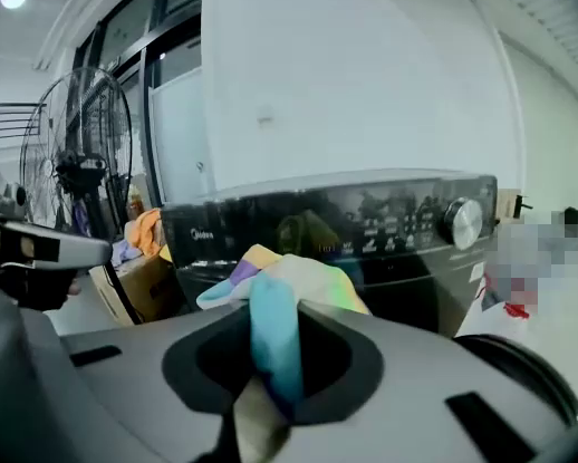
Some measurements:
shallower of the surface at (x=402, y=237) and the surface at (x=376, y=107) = The surface at (x=402, y=237)
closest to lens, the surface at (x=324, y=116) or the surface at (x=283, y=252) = The surface at (x=283, y=252)
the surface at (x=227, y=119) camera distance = 0.837 m
